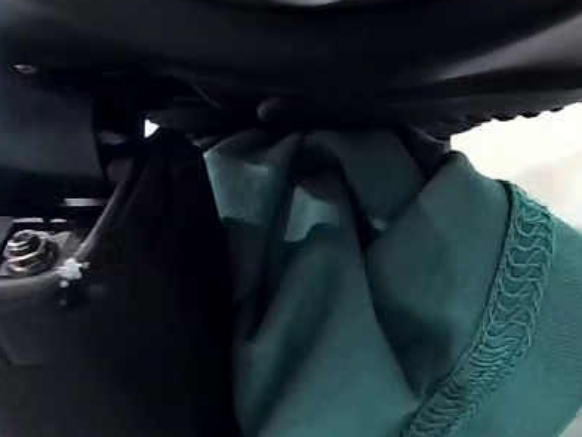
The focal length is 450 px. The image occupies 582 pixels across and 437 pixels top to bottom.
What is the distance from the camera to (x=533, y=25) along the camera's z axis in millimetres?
53

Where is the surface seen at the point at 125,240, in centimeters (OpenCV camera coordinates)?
(-2.0, 0.3, 5.4)

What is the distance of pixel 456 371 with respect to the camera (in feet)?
0.254

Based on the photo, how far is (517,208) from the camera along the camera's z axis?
78 mm

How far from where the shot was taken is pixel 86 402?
0.175ft

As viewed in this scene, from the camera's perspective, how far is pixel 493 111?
0.072m

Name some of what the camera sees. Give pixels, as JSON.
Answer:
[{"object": "green garment", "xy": [400, 353]}]

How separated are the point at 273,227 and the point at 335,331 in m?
0.020

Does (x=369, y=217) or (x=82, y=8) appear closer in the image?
(x=82, y=8)

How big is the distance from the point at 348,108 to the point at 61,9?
40mm

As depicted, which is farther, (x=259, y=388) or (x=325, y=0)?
(x=259, y=388)

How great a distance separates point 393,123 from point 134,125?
4.3cm

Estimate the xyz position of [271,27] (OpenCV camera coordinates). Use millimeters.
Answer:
(-2, -23, 52)

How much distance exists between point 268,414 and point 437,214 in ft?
0.143

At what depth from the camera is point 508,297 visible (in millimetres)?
77

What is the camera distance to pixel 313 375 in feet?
0.234

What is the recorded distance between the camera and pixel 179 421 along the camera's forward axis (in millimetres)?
64
